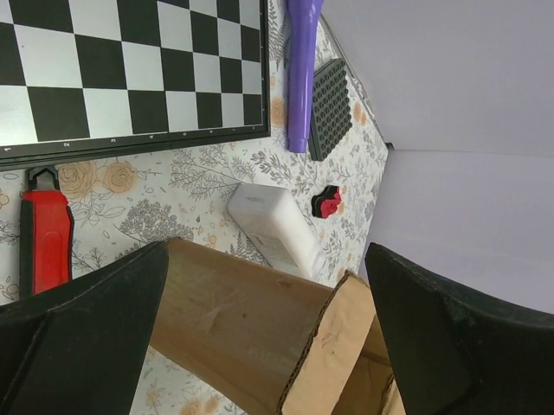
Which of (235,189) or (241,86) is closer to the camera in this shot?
(241,86)

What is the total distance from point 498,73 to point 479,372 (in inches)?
26.41

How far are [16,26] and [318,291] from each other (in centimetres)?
24.7

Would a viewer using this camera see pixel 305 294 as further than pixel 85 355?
Yes

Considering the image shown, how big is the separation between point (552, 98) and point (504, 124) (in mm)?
112

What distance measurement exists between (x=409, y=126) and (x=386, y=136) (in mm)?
84

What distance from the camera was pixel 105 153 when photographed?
26.3cm

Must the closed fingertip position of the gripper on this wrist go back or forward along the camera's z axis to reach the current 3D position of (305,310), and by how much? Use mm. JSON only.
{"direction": "forward", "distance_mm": 56}

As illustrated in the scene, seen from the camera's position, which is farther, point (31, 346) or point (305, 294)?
point (305, 294)

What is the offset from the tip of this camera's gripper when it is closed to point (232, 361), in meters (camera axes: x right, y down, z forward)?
(-0.022, 0.074, 0.055)

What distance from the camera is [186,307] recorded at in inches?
9.90

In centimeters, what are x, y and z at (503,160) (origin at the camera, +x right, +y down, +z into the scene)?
(56.2, -12.1, 80.9)

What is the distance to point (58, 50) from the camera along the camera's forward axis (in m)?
0.225

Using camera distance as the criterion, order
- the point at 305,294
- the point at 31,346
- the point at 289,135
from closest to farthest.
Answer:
the point at 31,346 < the point at 305,294 < the point at 289,135

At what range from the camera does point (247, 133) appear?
399 mm

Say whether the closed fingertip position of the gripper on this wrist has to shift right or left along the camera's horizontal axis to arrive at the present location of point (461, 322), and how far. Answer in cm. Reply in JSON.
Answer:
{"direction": "right", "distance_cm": 4.5}

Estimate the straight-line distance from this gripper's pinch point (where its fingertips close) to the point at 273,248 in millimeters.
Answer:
280

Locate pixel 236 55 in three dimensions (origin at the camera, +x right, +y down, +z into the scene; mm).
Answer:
(-36, -167, 363)

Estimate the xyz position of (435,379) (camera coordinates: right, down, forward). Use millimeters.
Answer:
(44, 45, 89)

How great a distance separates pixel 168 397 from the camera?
382 mm

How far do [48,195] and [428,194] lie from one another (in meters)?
0.851

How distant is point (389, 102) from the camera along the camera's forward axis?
2.468 feet

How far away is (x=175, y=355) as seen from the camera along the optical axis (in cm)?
24.4

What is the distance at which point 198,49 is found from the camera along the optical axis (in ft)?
1.050

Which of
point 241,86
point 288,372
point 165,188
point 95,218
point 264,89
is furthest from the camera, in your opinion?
point 264,89

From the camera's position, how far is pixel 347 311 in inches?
7.88

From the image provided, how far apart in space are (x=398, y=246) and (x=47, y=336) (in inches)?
34.92
